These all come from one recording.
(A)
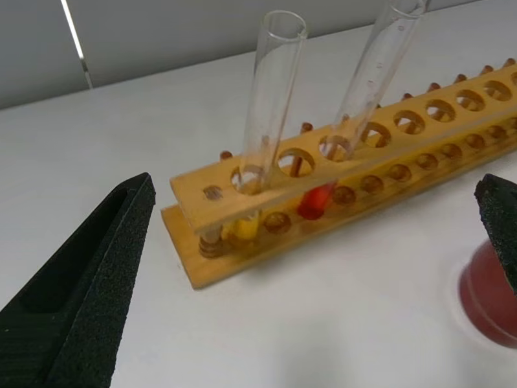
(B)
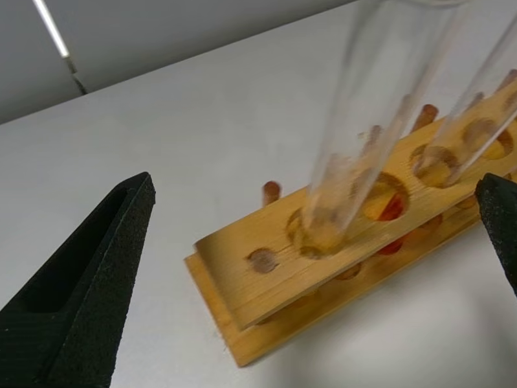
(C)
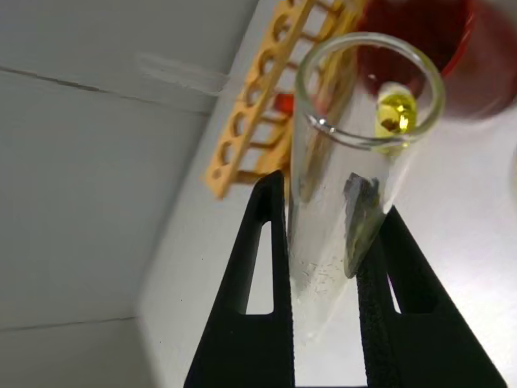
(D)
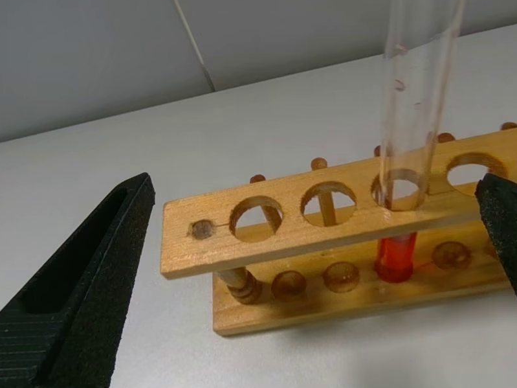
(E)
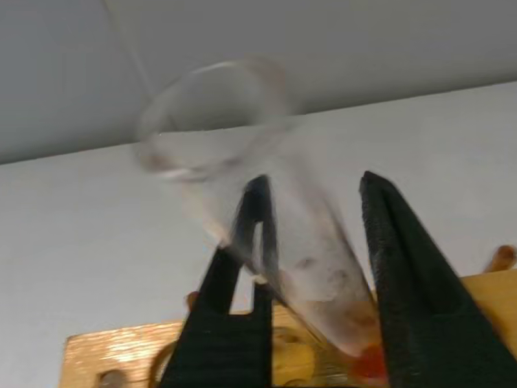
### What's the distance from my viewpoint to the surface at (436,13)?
Approximately 26 centimeters.

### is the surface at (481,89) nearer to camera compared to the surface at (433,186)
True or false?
False.

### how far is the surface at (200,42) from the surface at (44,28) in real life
Approximately 10 centimeters.

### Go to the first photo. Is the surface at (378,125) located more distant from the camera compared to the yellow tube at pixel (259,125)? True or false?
True.

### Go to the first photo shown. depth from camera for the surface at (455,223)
Approximately 34 centimeters.

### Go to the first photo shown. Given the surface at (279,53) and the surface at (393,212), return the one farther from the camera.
The surface at (393,212).

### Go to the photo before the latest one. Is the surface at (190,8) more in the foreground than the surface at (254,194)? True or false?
False.

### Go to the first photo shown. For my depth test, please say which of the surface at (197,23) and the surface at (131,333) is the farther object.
The surface at (197,23).

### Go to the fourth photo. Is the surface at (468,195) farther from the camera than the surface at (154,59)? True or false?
False.

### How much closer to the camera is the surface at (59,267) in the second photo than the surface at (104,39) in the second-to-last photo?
25 centimeters.

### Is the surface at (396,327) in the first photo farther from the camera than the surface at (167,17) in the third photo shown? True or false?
False.

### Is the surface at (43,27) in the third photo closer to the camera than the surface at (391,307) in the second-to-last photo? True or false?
False.

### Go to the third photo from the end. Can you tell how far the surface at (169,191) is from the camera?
Approximately 66 centimeters.

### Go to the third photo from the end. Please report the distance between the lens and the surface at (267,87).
Approximately 34 centimeters.

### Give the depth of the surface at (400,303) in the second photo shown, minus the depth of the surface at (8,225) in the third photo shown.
-34 centimeters.

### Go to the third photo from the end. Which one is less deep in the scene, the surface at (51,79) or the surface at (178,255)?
The surface at (51,79).

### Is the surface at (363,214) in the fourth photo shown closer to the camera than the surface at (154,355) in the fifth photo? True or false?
False.

